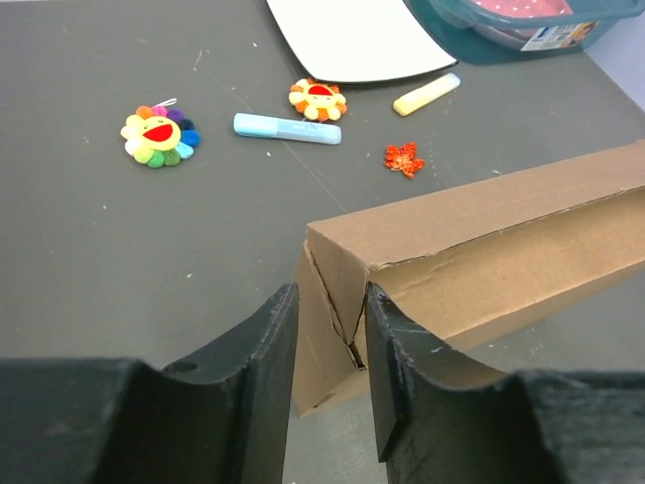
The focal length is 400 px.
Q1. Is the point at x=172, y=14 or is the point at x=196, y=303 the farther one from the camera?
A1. The point at x=172, y=14

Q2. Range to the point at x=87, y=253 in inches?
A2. 13.3 inches

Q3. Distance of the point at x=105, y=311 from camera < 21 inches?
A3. Yes

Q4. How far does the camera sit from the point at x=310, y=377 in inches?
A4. 8.6 inches

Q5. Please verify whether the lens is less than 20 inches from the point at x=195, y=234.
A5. Yes

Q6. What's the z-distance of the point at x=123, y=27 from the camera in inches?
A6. 19.1 inches

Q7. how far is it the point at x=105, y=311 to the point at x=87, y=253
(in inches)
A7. 2.3 inches

